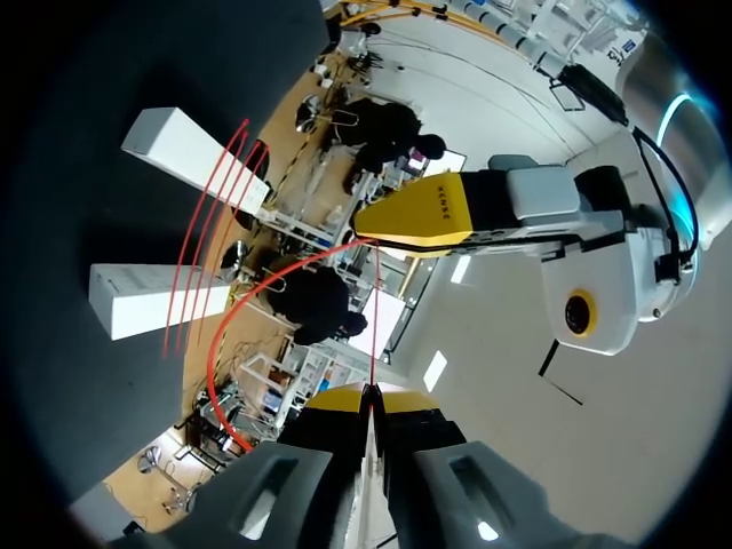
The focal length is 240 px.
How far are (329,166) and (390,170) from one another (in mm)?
1004

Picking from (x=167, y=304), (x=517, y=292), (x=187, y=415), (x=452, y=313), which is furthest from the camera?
(x=452, y=313)

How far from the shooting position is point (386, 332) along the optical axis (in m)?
2.23

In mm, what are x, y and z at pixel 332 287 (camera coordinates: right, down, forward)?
(-285, 55, 1709)

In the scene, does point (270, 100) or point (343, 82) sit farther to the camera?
point (343, 82)

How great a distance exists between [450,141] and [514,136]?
3.451 feet

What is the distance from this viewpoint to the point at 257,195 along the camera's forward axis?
0.39 meters

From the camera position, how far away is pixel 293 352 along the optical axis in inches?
176.09

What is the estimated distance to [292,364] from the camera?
14.617ft

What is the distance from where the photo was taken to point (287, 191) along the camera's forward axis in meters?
2.12

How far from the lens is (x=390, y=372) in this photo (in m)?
4.85

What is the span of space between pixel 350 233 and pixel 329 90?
1.42 meters

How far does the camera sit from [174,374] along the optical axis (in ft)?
1.41

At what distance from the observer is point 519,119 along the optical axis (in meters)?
1.85

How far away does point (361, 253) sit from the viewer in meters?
3.33

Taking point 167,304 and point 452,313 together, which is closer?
point 167,304

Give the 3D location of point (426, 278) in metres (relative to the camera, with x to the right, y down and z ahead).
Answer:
(1.321, -0.034, 5.818)

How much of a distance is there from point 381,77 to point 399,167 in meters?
1.33

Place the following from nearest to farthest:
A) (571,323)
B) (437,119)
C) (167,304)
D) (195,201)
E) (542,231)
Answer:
1. (542,231)
2. (571,323)
3. (167,304)
4. (195,201)
5. (437,119)

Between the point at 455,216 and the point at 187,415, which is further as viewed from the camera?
the point at 187,415

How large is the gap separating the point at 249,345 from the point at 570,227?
3297mm

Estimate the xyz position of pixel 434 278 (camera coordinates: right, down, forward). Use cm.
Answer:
(147.8, -3.3, 563.5)

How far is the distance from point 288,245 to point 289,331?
2373 mm
